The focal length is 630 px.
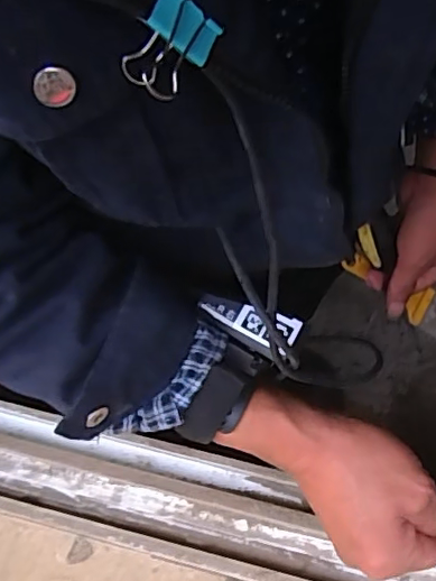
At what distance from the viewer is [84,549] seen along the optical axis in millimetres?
481

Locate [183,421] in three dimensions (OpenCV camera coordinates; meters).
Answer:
(-0.020, 0.076, 0.362)

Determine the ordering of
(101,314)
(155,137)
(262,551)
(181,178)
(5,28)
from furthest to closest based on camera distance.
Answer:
(262,551), (101,314), (181,178), (155,137), (5,28)

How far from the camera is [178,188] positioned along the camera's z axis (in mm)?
326

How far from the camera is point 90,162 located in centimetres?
27.7

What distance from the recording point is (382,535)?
1.149 ft

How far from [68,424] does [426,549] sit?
0.743ft

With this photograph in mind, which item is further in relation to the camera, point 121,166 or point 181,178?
point 181,178

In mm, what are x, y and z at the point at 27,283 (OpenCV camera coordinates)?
(-101, -4, 338)

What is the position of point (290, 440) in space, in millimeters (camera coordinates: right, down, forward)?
(43, 88, 365)

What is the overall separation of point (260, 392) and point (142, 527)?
0.178m

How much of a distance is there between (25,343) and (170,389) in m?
0.083

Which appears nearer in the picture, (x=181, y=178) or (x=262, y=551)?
(x=181, y=178)

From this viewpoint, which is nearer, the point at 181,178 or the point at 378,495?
the point at 181,178

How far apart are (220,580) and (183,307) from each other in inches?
8.79

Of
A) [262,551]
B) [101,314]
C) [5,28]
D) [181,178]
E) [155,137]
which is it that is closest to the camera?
[5,28]

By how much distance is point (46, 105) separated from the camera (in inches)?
9.15

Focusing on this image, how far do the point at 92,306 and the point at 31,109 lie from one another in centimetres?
14.3

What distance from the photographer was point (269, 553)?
1.511 feet

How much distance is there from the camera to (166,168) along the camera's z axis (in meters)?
0.306

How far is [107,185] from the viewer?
0.298 metres

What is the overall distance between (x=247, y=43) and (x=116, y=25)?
0.049 metres

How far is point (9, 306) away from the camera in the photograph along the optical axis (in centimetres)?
33.5
